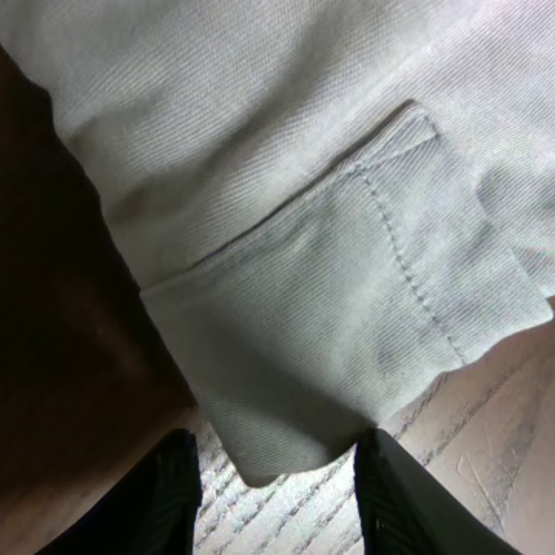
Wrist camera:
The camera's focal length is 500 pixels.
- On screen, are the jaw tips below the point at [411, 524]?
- No
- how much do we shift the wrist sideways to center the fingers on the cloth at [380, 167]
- Right by 1.6 cm
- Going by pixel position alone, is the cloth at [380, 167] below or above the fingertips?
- Above
